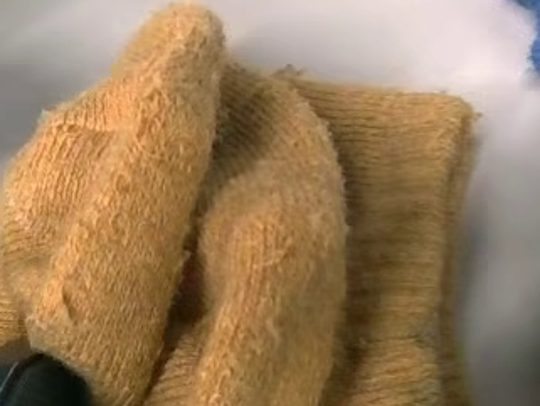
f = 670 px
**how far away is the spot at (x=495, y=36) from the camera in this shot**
The spot at (x=495, y=36) sits about 14.2 cm away.

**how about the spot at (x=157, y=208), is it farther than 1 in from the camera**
Yep.

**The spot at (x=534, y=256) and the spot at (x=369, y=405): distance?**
They're about 4.4 cm apart.

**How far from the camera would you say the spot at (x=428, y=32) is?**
14.7 cm from the camera.

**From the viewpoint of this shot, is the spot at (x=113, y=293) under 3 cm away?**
Nope.

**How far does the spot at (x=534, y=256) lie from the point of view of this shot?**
The camera is 11.4 cm from the spot at (x=534, y=256).

